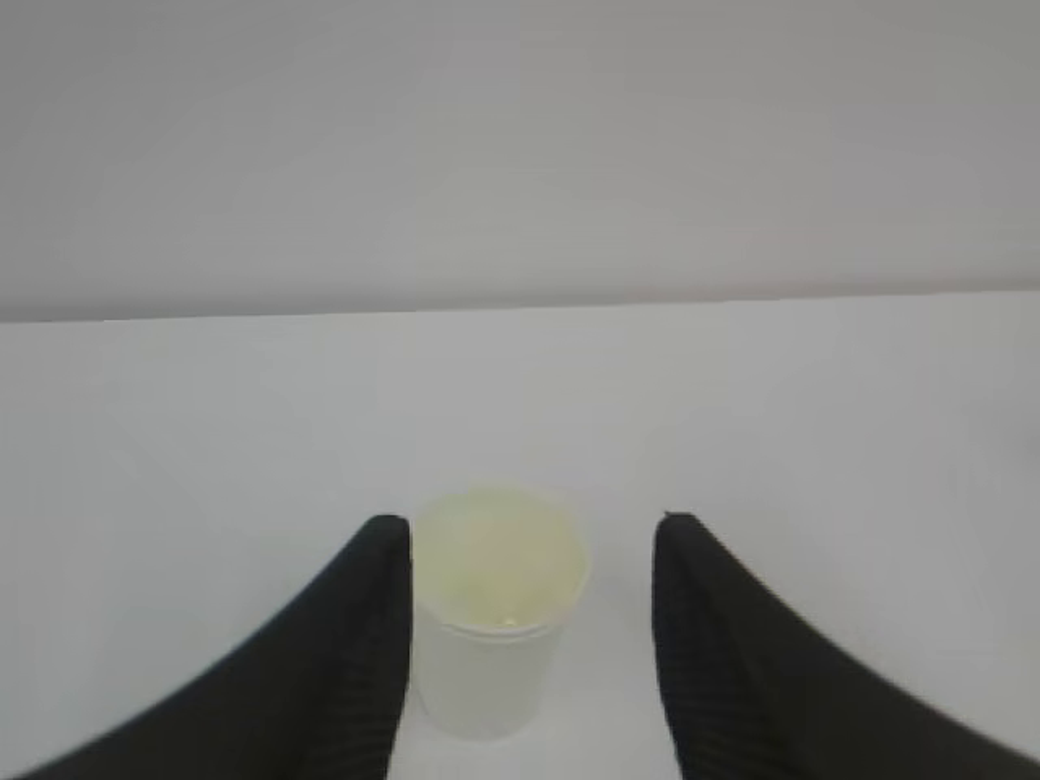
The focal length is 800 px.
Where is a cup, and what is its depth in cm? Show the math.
Pixel: (499, 556)
Edges: (501, 488), (501, 736)
Size in the image = 736 - 488 = 248 px
Physical size ~ 9.5 cm
Distance = focal length * physical size / size in the image = 800 * 9.5 / 248 = 30.6 cm
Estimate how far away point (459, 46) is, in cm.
48.2
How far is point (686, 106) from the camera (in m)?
0.53
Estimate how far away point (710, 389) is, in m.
0.53
